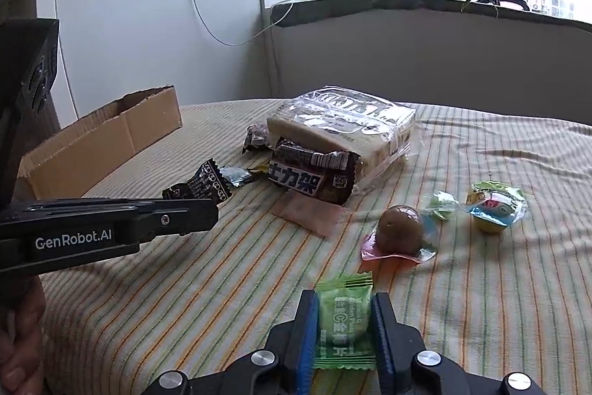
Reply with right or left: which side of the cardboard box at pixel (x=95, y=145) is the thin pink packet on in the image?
Right

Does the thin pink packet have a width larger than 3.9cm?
Nope

